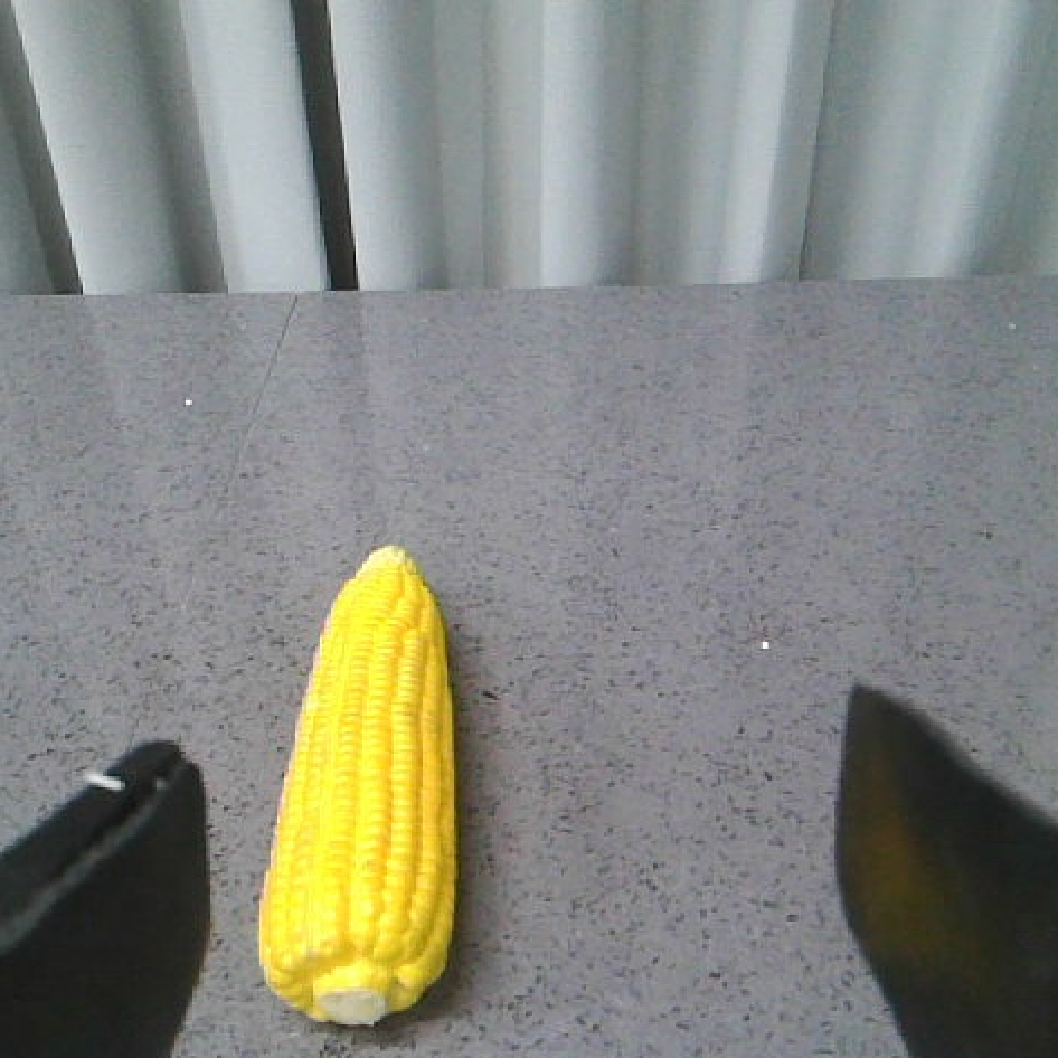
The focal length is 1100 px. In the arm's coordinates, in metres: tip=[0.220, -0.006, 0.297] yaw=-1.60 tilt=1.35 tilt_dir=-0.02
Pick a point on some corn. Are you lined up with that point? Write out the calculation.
Corn: pixel (370, 783)
Spot straight below the gripper: below the image
Error right in the image ~ -0.051 m
Error up in the image ~ 0.133 m
Image right, in the arm's axes = (cos(yaw), sin(yaw)) = (cos(-1.60), sin(-1.60)) = (-0.029, -1.000)
Image up, in the arm's axes = (-sin(yaw), cos(yaw)) = (1.000, -0.029)
Move = error right * image right + error up * image up = -0.051 * (-0.029, -1.000) + 0.133 * (1.000, -0.029) = (0.134, 0.047) m
New position = tip + move = (0.220, -0.006) + (0.134, 0.047) = (0.354, 0.041) m
Distance to move = sqrt(0.134**2 + 0.047**2) = 0.142 m
Lined up (within 0.02 m)? 0.142 >= 0.02, so no
